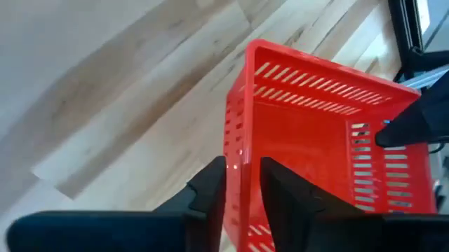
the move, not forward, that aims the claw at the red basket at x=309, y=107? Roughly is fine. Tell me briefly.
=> Needs 0.06 m right and 0.00 m up to point at the red basket at x=309, y=107.
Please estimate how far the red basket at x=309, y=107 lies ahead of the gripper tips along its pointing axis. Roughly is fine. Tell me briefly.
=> About 0.10 m, forward only.
